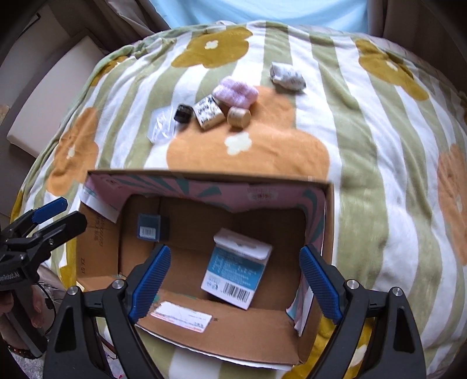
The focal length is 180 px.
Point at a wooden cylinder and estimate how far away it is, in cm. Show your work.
Location: (239, 117)
Endpoints: (226, 115), (250, 120)
Apparent size = √((250 − 226)² + (120 − 115)²) = 25 px
True size ≈ 3.9 cm
Distance from the camera = focal length × true size ÷ apparent size = 180 × 3.9 ÷ 25 = 28.1 cm
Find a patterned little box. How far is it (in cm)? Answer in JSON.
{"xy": [209, 112], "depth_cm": 29.0}
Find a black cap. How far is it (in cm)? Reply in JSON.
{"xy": [184, 113], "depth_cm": 31.0}
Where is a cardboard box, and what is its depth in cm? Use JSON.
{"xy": [233, 329], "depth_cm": 14.8}
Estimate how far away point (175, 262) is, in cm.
23.0
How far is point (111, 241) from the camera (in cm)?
24.0
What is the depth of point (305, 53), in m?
0.32
